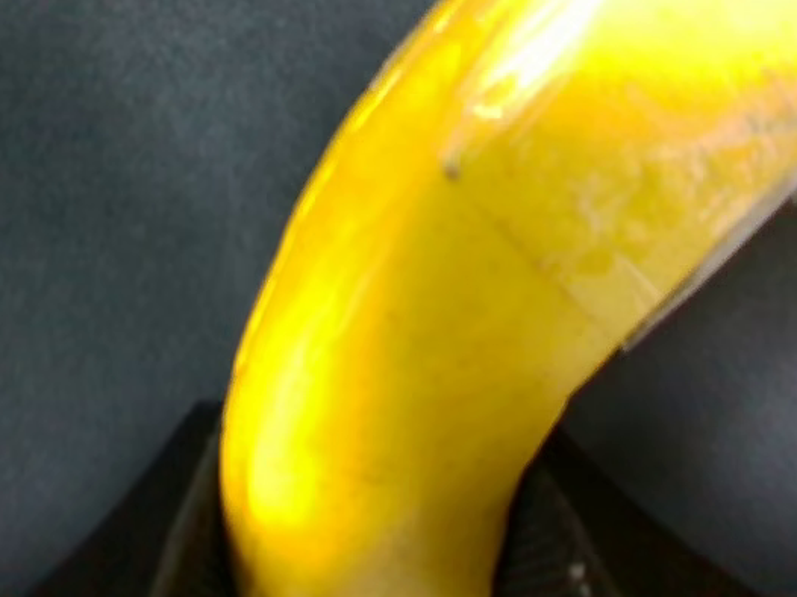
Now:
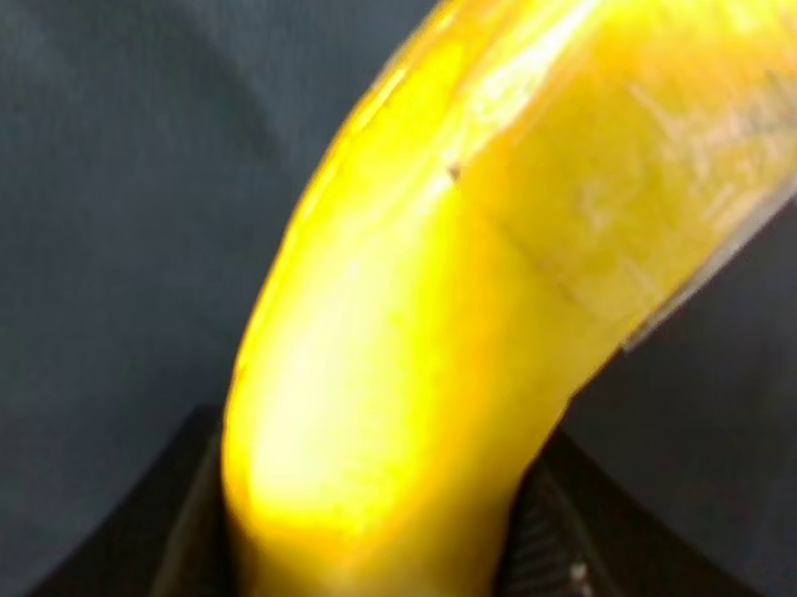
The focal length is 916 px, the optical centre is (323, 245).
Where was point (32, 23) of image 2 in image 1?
out of view
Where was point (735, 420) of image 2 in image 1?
out of view
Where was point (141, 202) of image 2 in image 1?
[13, 474]
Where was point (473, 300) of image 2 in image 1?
moved
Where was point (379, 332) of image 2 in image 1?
moved
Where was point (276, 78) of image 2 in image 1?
hidden
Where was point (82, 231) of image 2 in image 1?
out of view
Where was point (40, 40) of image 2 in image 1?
out of view
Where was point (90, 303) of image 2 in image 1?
out of view
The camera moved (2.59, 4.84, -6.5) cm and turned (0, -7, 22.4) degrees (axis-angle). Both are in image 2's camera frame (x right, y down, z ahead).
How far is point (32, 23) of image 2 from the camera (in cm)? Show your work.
Match in image 1: out of view, so can't triangulate
Depth: about 17.3 cm
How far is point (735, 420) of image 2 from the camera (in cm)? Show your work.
Match in image 1: out of view, so can't triangulate
Depth: about 22.5 cm
